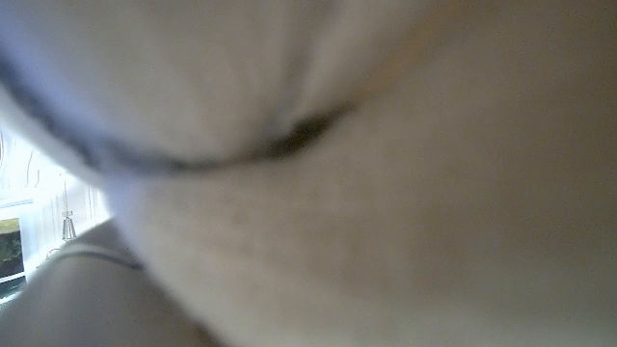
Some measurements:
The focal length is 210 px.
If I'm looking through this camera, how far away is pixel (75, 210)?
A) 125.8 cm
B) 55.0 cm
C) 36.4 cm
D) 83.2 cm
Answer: B
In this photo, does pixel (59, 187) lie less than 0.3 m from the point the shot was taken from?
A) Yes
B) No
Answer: B
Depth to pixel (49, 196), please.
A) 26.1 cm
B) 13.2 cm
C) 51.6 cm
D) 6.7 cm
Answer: C
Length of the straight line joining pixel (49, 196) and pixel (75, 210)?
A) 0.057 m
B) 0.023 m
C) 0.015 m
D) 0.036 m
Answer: A
